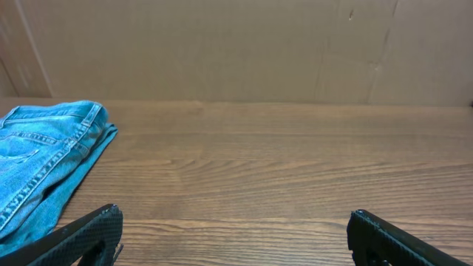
the waistband at [89, 110] approach depth from the fingertips ... 11.5 in
fingertips → the denim at [56, 137] ... 14.7 in
the waistband at [89, 110] sideways correction ... left: 9.4 in
